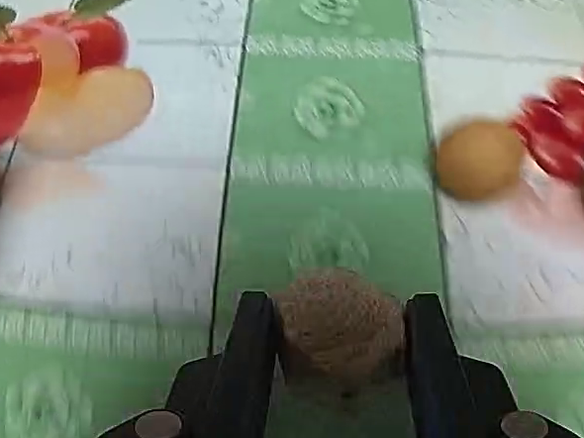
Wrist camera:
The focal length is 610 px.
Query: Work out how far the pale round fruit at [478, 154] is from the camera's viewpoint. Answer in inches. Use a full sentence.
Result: Along the camera's viewing axis, the pale round fruit at [478, 154] is 6.1 in out.
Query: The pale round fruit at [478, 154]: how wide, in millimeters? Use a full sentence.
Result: The breadth of the pale round fruit at [478, 154] is about 23 mm.
